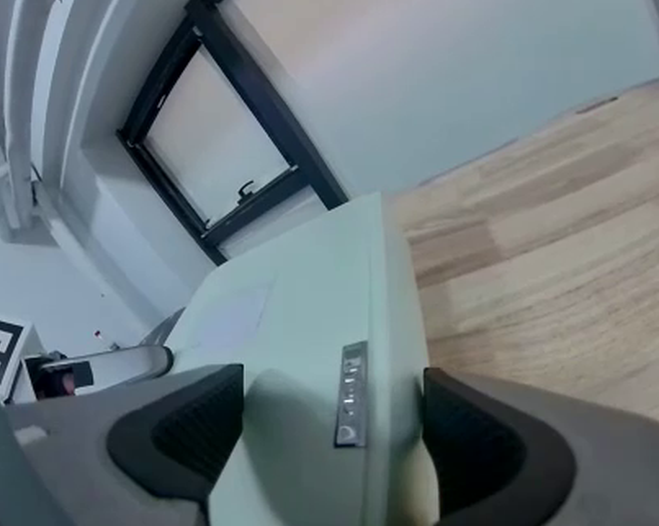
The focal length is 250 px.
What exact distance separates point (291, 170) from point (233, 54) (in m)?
0.499

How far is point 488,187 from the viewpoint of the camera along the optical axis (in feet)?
1.146

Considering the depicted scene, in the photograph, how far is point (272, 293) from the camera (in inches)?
5.27

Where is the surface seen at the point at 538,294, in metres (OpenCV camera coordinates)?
(0.182, 0.030, 0.177)

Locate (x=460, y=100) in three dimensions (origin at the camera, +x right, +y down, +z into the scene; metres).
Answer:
(0.431, -0.535, 0.664)

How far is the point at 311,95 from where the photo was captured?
80.2 centimetres

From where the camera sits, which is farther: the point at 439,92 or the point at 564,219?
the point at 439,92

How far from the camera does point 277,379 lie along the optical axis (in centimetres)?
9.9

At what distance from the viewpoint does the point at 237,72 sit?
0.731m

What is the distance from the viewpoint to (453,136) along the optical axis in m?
0.741

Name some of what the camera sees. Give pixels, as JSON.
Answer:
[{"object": "folder", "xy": [318, 374]}]

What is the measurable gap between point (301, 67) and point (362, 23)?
0.862ft

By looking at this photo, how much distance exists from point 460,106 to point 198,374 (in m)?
0.949

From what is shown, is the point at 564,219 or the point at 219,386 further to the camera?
the point at 564,219

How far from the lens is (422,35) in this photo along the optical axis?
577 mm

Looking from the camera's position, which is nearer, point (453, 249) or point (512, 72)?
point (453, 249)

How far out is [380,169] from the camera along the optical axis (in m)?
0.900

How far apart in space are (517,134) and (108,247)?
2.231 meters
